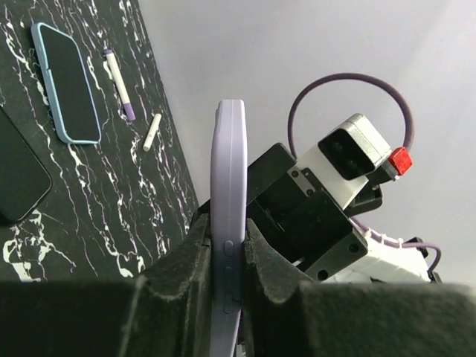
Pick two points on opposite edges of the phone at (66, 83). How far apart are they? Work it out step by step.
True size ≈ 15.3 cm
Endpoints: (52, 26), (81, 143)
Size in the image = √((81 − 52)² + (143 − 26)²) = 121 px
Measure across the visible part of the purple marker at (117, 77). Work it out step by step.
True size ≈ 12.6 cm
Endpoints: (107, 49), (132, 120)
Size in the image = √((132 − 107)² + (120 − 49)²) = 75 px
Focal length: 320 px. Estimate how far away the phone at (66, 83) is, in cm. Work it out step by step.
Depth = focal length × true size ÷ size in the image = 320 × 15.3 ÷ 121 = 40.5 cm
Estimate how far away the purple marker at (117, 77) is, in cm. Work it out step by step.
Depth = focal length × true size ÷ size in the image = 320 × 12.6 ÷ 75 = 53.8 cm
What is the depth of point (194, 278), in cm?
7.5
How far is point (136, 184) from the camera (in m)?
0.543
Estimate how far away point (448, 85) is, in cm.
69.3
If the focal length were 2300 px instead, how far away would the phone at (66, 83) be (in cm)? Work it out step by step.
Depth = focal length × true size ÷ size in the image = 2300 × 15.3 ÷ 121 = 290.8 cm
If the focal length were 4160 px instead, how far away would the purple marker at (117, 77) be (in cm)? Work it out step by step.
Depth = focal length × true size ÷ size in the image = 4160 × 12.6 ÷ 75 = 698.9 cm
